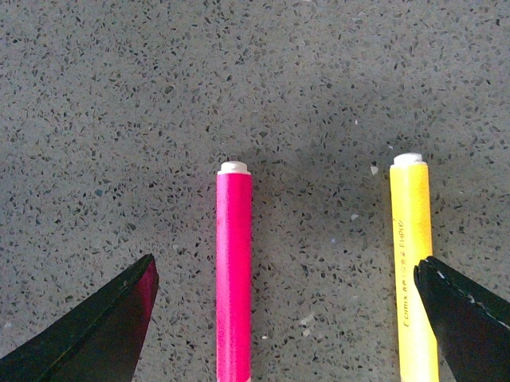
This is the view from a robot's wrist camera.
The pink pen at x=234, y=178 is positioned to the gripper's left.
The left/right gap between the gripper fingers and the yellow marker at x=409, y=170 measures 6 cm right.
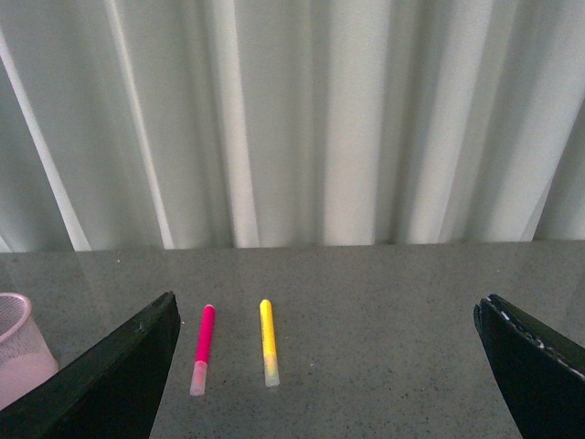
The yellow marker at x=269, y=343 is positioned to the gripper's left.
The left/right gap between the gripper fingers and the pink pen at x=206, y=331 measures 12 cm left.
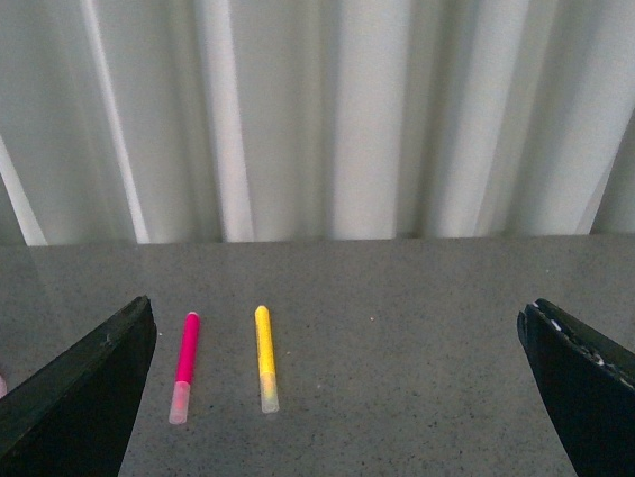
The yellow marker at x=265, y=353 is positioned to the gripper's left.
The left/right gap between the gripper fingers and the pink pen at x=188, y=350 measures 12 cm left.
